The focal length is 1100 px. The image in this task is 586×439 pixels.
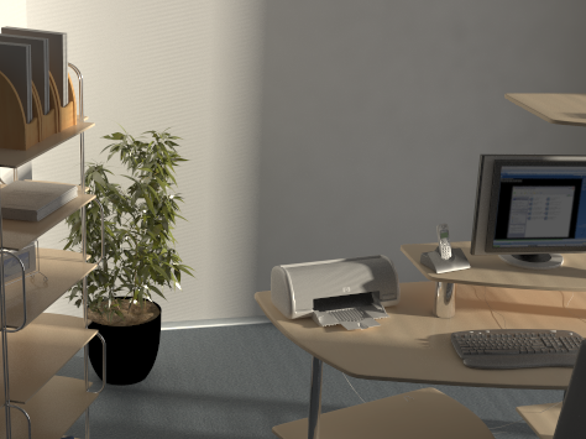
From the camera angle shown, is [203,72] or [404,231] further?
[404,231]

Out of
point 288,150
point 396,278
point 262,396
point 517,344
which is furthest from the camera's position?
point 288,150

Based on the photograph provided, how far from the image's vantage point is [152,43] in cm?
501

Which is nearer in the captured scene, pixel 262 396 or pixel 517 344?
pixel 517 344

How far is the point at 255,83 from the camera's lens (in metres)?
5.18

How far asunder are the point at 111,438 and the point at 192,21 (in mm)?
1869

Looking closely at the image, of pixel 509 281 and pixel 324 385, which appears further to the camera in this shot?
pixel 324 385

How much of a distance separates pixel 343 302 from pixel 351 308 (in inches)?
1.5

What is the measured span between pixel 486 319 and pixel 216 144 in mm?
1850

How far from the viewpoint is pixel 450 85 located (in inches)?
213

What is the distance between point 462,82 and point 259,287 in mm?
1447

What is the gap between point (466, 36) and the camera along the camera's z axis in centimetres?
535

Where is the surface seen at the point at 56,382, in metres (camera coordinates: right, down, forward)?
(-0.85, 0.59, 4.08)

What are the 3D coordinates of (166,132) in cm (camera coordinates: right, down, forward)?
(-53, -37, 471)

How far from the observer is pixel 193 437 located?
4487 millimetres

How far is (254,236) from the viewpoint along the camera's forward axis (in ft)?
17.8

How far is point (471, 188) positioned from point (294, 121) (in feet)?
3.36

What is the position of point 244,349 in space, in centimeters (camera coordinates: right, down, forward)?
(-23, 62, 527)

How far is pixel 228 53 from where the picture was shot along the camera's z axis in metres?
5.11

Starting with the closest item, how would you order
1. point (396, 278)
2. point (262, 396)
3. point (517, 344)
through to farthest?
point (517, 344) → point (396, 278) → point (262, 396)

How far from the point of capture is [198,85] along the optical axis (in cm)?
512

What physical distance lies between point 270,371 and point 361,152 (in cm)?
118

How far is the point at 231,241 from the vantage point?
5.41m
